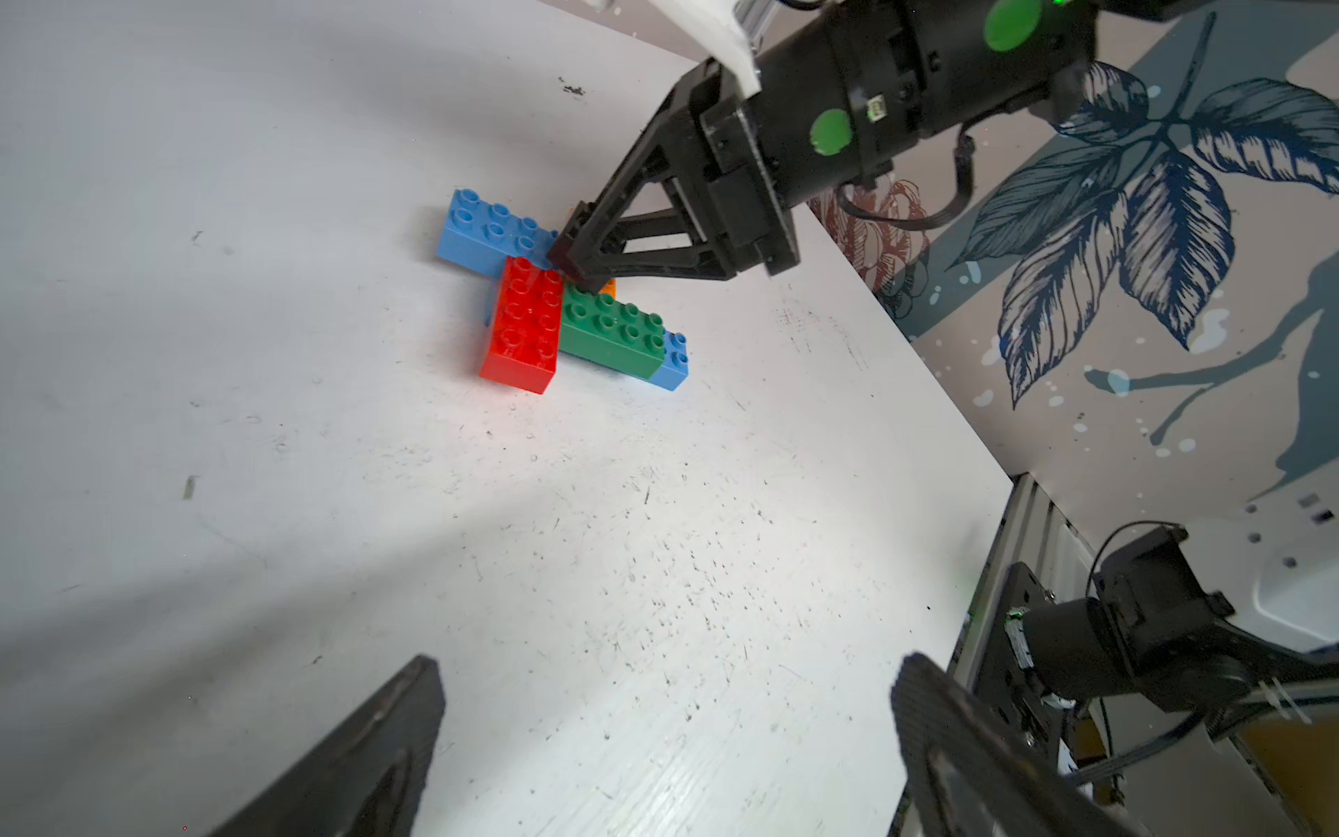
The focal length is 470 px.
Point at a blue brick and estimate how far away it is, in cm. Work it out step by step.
Location: (485, 234)
Endpoints: (485, 275), (509, 211)
Apparent size = √((509 − 485)² + (275 − 211)²) = 68 px
True size ≈ 3.5 cm
Distance from the camera = focal length × true size / apparent size = 470 × 3.5 / 68 = 24.2 cm
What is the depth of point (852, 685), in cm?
28.4
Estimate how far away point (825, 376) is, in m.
0.45
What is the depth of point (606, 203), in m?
0.21
